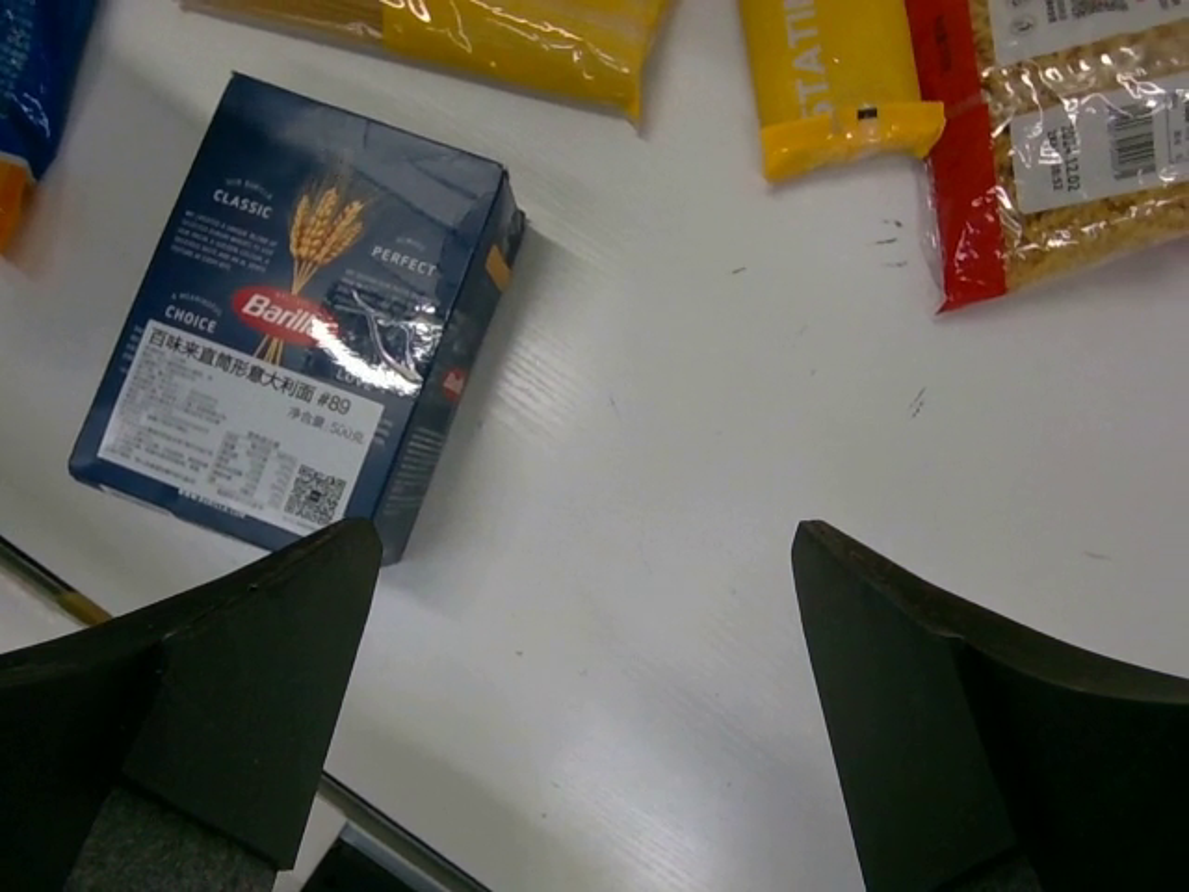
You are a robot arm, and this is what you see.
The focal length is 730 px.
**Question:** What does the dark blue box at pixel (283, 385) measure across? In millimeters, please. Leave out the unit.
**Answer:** 150

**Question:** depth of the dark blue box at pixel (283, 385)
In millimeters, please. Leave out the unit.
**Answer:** 319

